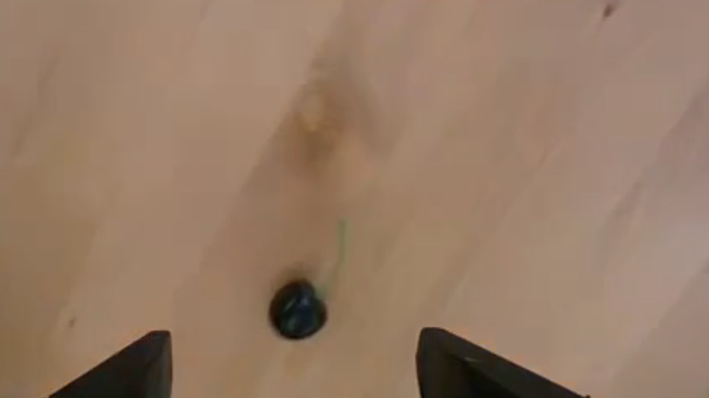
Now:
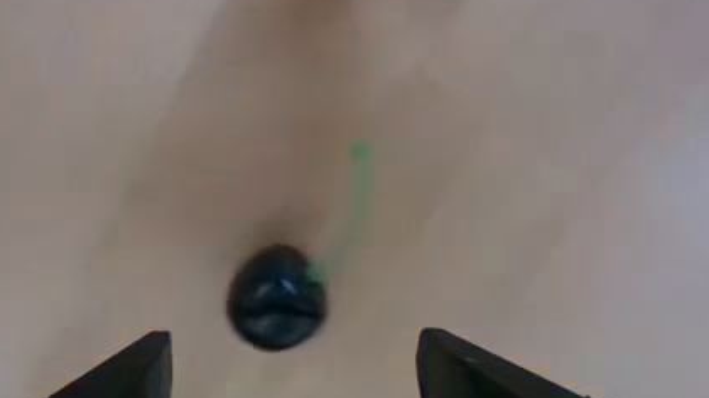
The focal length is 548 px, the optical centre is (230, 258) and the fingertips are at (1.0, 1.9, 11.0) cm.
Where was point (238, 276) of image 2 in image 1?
[275, 297]
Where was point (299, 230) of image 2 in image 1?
[309, 269]
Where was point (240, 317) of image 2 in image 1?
[278, 319]
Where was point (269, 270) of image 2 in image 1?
[293, 291]
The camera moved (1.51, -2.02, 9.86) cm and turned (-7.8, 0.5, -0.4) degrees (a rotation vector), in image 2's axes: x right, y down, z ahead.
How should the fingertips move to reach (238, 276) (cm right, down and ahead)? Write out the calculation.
Match in image 1: (275, 297)
Lens distortion: small
Corrected for the turn = (275, 297) rotated by (7.8, -0.5, 0.4) degrees = (270, 223)
Disparity in y = 223 - 276 = -53 px
Pixels from centre = 223 - 258 = -35 px
Depth = (focal length · move down - pixels from centre · move ahead) / disparity = (548 · (-2.02) - (-35) · 9.86) / (-53) = (-1106.96 - (-345.1)) / (-53) = -761.86 / (-53) = 14.4 cm
Right of the camera = (x - centre x) · depth / focal length = (238 - 230) · 14.4 / 548 = 0.2 cm
Down from the camera = (y - centre y) · depth / focal length = (276 - 258) · 14.4 / 548 = 0.5 cm
From the fingertips = (right, down, depth) - fingertips = (0.2, 0.5, 14.4) - (1.0, 1.9, 11.0) = (-0.8, -1.4, 3.4) cm
Between the fingers? no
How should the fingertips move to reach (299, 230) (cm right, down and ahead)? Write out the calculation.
Match in image 1: (309, 269)
Lens distortion: small
Corrected for the turn = (309, 269) rotated by (7.8, -0.5, 0.4) degrees = (305, 195)
Disparity in y = 195 - 230 = -35 px
Pixels from centre = 195 - 258 = -63 px
Depth = (focal length · move down - pixels from centre · move ahead) / disparity = (548 · (-2.02) - (-63) · 9.86) / (-35) = (-1106.96 - (-621.18)) / (-35) = -485.78 / (-35) = 13.9 cm
Right of the camera = (x - centre x) · depth / focal length = (299 - 230) · 13.9 / 548 = 1.8 cm
Down from the camera = (y - centre y) · depth / focal length = (230 - 258) · 13.9 / 548 = -0.7 cm
From the fingertips = (right, down, depth) - fingertips = (1.8, -0.7, 13.9) - (1.0, 1.9, 11.0) = (0.8, -2.6, 2.9) cm
Between the fingers? no
